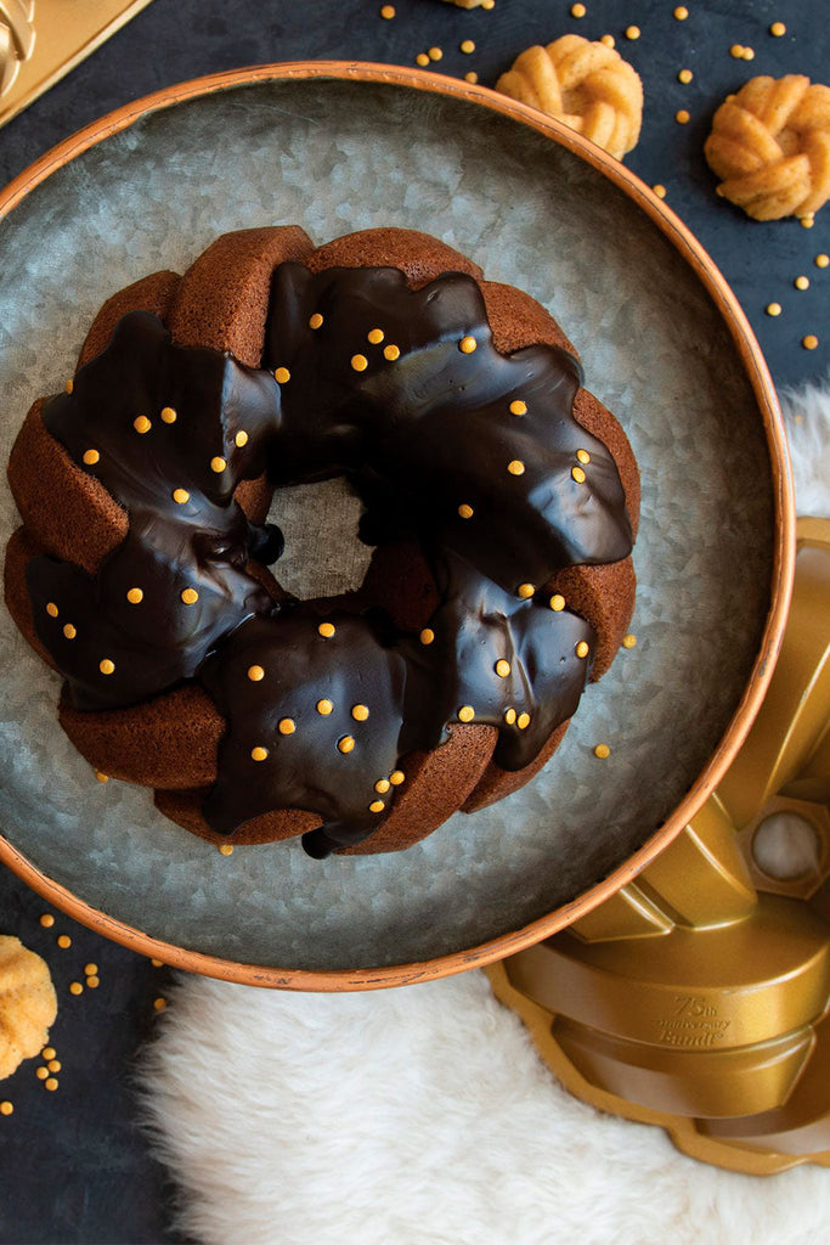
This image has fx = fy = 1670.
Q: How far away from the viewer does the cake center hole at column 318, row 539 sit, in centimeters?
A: 61.1 centimeters
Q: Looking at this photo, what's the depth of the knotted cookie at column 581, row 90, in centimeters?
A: 68.8 centimeters
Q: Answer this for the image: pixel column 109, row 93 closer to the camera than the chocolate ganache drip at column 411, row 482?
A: no
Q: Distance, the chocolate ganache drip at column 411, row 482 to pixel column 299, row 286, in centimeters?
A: 7.3 centimeters
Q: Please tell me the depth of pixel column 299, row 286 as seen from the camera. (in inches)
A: 21.2 inches
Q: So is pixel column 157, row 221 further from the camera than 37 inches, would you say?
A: no
